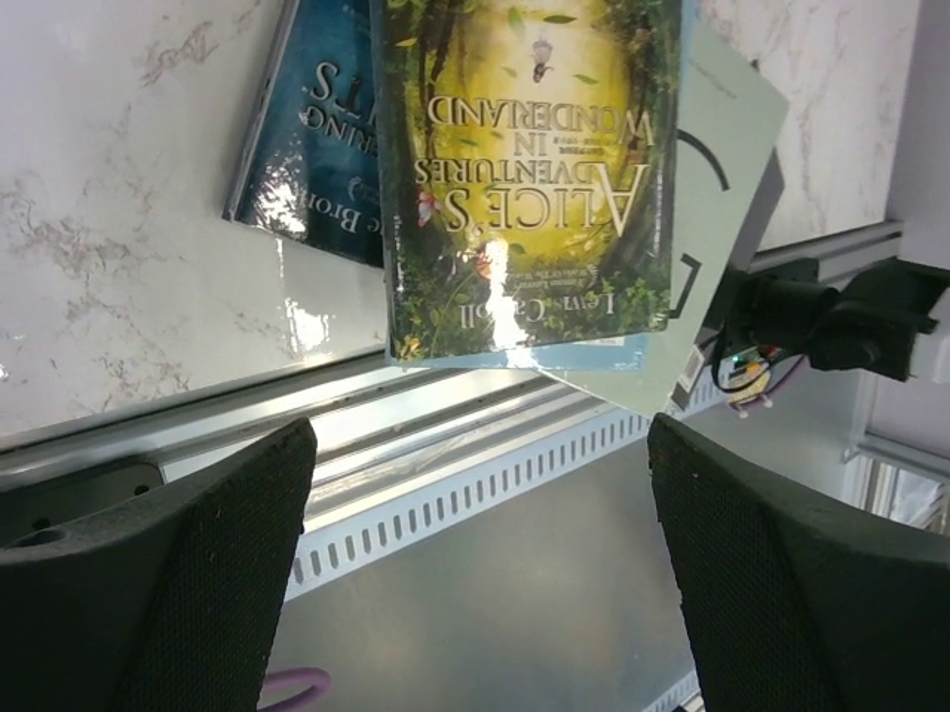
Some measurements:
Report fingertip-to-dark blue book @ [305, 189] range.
177 mm

